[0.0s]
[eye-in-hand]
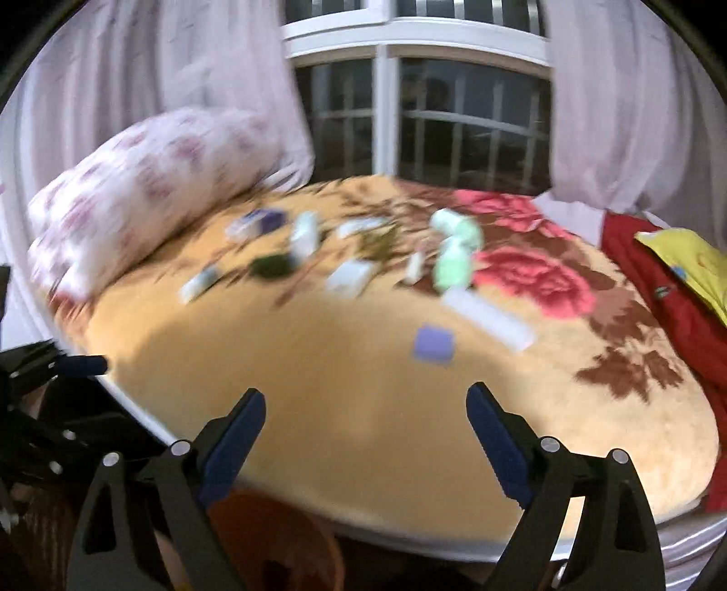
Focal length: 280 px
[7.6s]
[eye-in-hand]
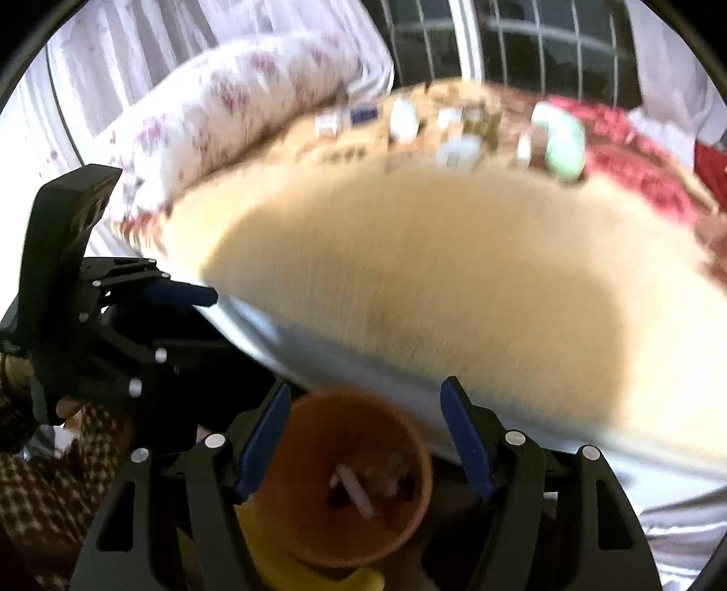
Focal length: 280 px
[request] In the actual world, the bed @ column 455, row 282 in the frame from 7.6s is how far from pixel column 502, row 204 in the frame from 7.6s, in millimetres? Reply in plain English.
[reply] 84 mm or so.
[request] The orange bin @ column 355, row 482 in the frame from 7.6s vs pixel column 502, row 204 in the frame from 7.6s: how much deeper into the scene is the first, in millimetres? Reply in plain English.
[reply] About 285 mm further away.
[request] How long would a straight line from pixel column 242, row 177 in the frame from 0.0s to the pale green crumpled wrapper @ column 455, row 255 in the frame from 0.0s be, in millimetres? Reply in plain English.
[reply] Just about 554 mm.
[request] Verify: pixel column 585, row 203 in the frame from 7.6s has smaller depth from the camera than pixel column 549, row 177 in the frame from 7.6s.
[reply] yes
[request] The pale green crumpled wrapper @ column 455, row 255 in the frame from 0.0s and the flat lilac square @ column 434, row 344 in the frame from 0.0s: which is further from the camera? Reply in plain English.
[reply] The pale green crumpled wrapper.
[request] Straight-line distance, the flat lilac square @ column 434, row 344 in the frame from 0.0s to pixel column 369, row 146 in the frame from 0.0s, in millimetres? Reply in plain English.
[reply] Looks like 756 mm.
